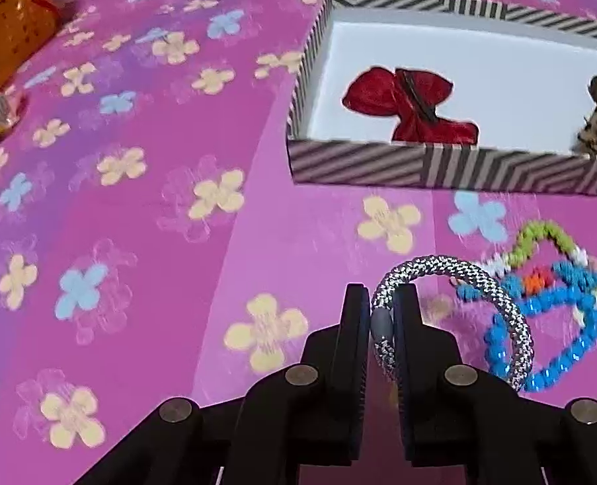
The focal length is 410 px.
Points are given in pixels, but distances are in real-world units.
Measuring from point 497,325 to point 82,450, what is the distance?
21.6 cm

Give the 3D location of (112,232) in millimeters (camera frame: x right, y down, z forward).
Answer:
(-118, -3, 239)

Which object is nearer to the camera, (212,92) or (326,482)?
(326,482)

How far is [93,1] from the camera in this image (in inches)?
19.23

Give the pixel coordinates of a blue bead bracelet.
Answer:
(555, 330)

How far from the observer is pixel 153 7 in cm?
44.2

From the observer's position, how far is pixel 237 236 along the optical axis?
0.745 ft

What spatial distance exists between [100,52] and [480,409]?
1.576 ft

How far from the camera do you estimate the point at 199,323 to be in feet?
0.655

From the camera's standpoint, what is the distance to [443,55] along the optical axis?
1.015 feet

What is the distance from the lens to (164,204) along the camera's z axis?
0.810 feet

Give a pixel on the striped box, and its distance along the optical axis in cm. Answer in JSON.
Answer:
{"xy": [449, 166], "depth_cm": 21.0}

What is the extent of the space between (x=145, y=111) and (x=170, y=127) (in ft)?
0.129

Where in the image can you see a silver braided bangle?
[500,297]

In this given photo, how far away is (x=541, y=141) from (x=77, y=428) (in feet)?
1.115

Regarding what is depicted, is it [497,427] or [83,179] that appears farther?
[83,179]

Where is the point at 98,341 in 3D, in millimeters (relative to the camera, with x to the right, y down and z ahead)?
(-111, 55, 199)

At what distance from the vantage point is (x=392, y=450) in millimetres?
155

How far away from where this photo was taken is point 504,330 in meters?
0.171

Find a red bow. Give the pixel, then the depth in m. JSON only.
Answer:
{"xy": [416, 106], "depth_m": 0.248}

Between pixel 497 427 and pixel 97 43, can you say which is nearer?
pixel 497 427
